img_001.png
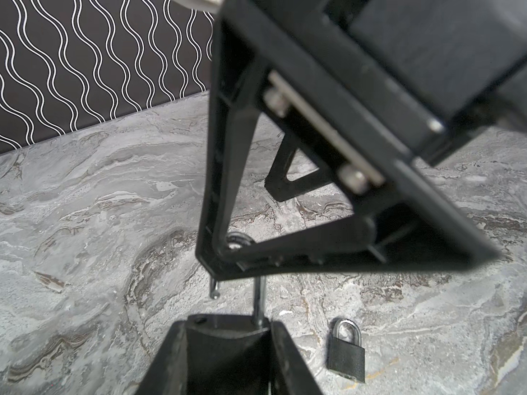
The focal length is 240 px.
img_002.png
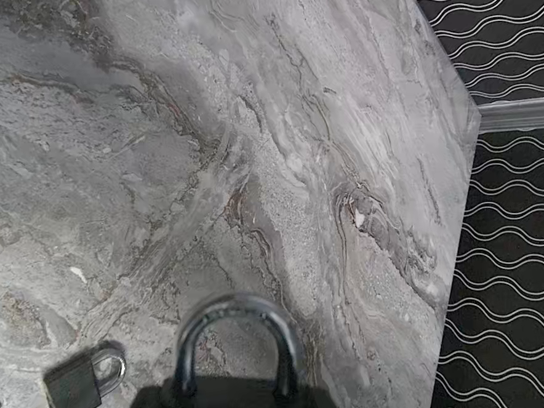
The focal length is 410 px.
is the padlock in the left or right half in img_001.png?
right
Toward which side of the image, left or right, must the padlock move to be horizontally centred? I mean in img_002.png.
right
